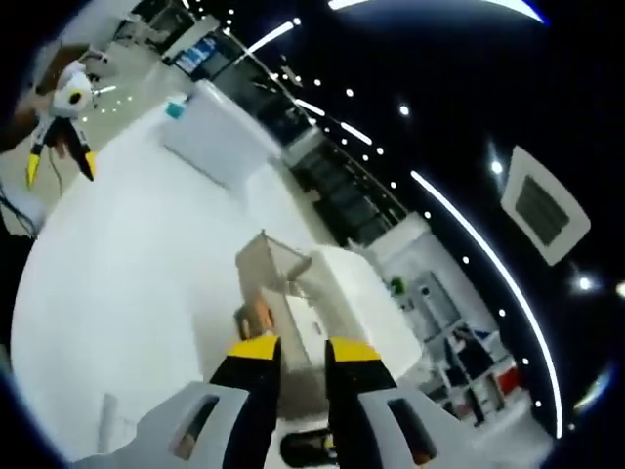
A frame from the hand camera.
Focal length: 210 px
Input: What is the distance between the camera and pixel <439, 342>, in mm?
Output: Roughly 3371mm
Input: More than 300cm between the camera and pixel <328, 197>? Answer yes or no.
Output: Yes
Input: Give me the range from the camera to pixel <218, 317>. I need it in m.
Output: Roughly 0.348m
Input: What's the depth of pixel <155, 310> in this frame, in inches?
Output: Roughly 9.6in
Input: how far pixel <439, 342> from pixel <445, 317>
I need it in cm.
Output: Roughly 59.2cm
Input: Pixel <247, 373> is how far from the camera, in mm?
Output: Roughly 69mm
